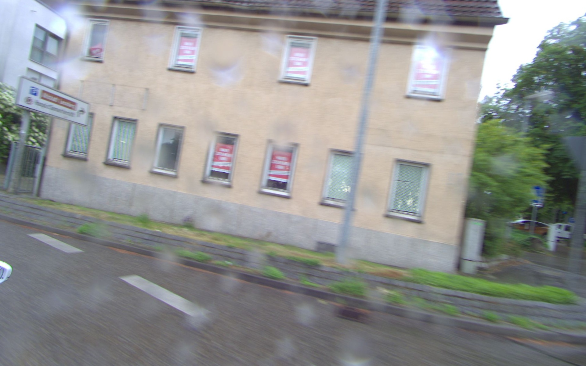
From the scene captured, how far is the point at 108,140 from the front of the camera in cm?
979

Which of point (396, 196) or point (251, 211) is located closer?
point (396, 196)

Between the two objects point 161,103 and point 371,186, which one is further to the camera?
point 161,103

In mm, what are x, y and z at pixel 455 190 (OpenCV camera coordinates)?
(4175, -8, 7822)

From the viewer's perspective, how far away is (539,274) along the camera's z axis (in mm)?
9310

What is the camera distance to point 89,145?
9770 mm

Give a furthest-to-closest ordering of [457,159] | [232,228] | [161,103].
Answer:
[161,103]
[232,228]
[457,159]

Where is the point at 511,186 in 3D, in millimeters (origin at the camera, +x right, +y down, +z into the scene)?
(6312, -129, 8776)

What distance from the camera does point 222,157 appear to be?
921cm

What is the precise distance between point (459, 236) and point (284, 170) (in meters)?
4.94

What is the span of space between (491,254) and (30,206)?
12.9m

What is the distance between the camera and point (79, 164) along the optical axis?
32.3ft

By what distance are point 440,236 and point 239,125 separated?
20.7 ft

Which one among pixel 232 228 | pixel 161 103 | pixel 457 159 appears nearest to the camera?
pixel 457 159

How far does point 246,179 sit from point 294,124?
2.07 m

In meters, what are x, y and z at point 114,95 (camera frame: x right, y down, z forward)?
(-5.84, -2.99, 9.78)

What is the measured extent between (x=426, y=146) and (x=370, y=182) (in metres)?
1.72

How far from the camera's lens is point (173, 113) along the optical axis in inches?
369

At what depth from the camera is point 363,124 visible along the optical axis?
5578 mm

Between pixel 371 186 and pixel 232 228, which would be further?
pixel 232 228

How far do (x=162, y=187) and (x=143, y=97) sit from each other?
285cm

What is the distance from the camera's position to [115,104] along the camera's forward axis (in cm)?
977

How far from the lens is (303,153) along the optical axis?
28.1 feet
